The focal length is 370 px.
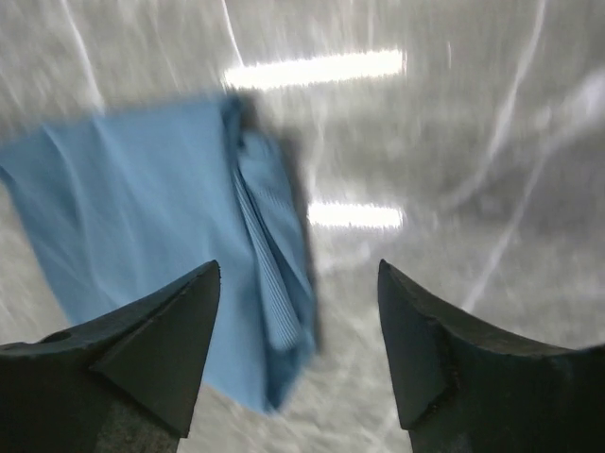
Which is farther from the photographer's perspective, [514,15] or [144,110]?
[144,110]

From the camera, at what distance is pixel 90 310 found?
30.9 centimetres

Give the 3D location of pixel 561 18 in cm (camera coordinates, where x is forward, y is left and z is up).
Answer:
(13.2, -9.1, 7.4)

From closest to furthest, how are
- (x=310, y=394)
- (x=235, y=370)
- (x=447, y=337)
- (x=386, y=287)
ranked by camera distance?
(x=447, y=337), (x=386, y=287), (x=235, y=370), (x=310, y=394)

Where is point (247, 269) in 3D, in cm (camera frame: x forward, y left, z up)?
(21.1, 3.6, -2.5)

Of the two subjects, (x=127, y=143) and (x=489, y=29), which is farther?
(x=127, y=143)

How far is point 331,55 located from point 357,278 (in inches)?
4.55

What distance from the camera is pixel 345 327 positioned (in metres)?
0.223

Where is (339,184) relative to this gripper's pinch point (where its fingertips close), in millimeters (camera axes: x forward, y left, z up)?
(41, -21, 39)

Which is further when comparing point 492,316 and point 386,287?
point 492,316

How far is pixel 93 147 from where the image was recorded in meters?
0.250

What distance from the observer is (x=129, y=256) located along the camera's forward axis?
275 mm

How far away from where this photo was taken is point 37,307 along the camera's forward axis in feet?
1.222

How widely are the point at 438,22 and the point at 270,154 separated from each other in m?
0.094

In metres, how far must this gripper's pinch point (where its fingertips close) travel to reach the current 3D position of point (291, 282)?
0.065

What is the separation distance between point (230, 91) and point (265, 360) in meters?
0.152

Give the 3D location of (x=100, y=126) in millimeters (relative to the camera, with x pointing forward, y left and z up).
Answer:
(241, 137, 64)

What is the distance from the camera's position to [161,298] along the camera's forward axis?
0.102 m

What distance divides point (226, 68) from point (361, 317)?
156mm

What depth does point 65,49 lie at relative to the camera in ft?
0.756

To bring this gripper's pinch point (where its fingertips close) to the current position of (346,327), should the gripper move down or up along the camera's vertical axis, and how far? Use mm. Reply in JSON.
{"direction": "down", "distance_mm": 43}

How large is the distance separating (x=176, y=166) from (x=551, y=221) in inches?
7.89

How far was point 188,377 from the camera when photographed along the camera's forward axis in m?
0.112

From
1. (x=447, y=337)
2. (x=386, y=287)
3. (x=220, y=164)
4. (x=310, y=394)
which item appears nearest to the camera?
(x=447, y=337)

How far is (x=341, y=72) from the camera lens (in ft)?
0.556

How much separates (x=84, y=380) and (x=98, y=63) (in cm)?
22.4

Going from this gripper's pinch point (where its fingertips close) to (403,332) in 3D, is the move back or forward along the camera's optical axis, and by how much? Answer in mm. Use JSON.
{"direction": "back", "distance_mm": 44}
